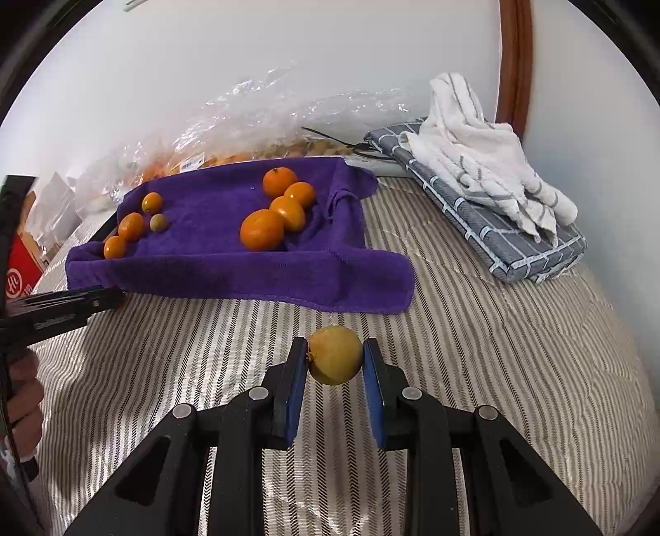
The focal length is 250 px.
the yellow fruit at (x=335, y=363) → the white towel at (x=474, y=144) length (mm): 269
the striped bedspread at (x=474, y=351)-the folded grey checked cloth at (x=495, y=231) closer to camera: striped bedspread
the white towel at (x=474, y=144) distance from lens (mm): 222
